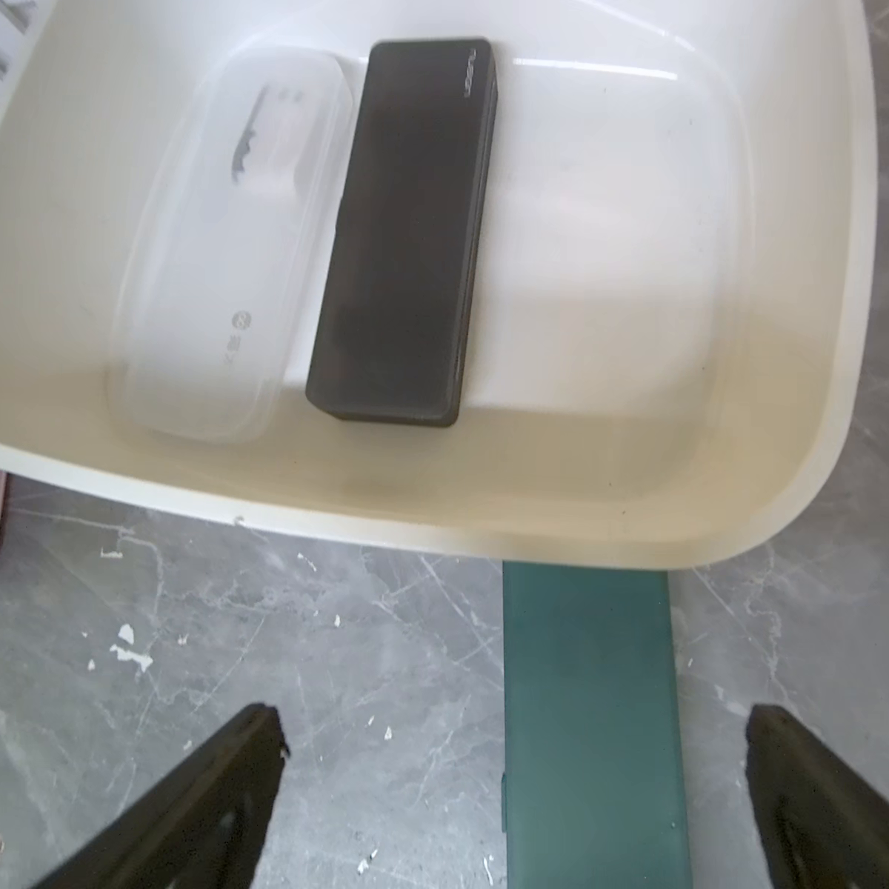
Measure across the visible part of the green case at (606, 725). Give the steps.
Actual size ≈ 6.8 cm
Edges: (505, 725), (678, 725)
Apparent size = 678 - 505 = 173 px
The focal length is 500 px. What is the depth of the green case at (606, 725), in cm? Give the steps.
Depth = focal length · actual size / apparent size = 500 · 6.8 / 173 = 19.7 cm
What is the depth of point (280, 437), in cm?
25.9
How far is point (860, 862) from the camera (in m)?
0.065
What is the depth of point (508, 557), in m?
0.165
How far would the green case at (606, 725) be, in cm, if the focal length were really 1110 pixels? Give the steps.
Depth = focal length · actual size / apparent size = 1110 · 6.8 / 173 = 43.6 cm
